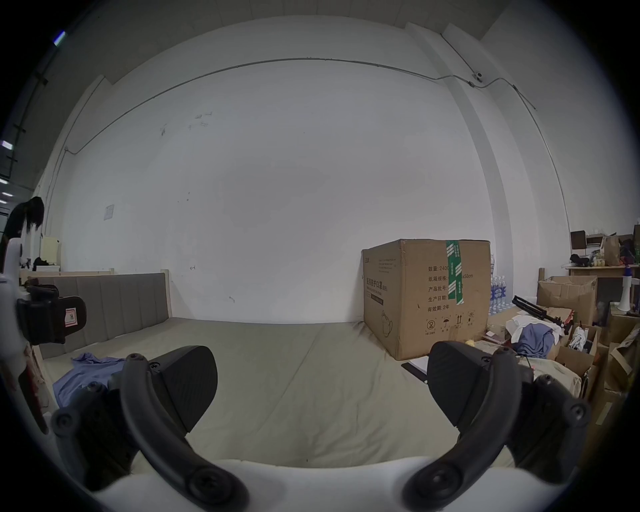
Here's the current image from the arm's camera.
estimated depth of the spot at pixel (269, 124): 1.31 m
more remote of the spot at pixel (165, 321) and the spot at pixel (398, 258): the spot at pixel (165, 321)
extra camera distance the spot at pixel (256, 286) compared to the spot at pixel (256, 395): 0.79 m
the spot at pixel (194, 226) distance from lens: 1.25 m
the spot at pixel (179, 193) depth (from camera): 1.25 m
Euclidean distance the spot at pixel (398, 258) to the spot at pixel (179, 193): 1.67 m
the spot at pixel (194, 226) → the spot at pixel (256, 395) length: 1.28 m
